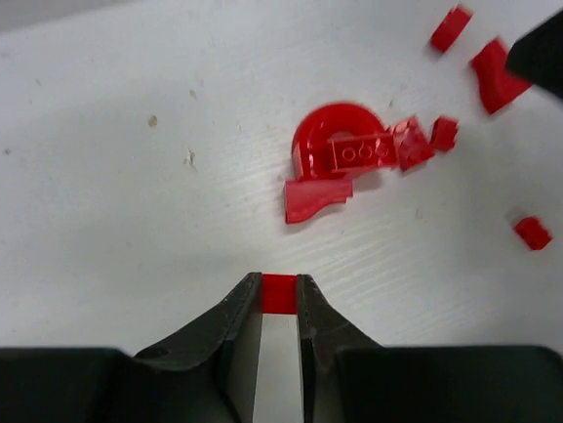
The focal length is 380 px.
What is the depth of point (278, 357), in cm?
18.6
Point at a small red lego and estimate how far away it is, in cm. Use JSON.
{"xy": [500, 87], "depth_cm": 19.5}
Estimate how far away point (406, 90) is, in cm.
20.5
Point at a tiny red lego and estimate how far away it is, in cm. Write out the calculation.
Pixel: (530, 230)
Endpoints: (522, 220), (545, 247)
Size in the image = √((545 − 522)² + (247 − 220)²) = 35 px
Real size ≈ 1.8 cm
Distance = focal length × real size ÷ size in the image = 380 × 1.8 ÷ 35 = 19.5 cm
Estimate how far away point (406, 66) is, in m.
0.206
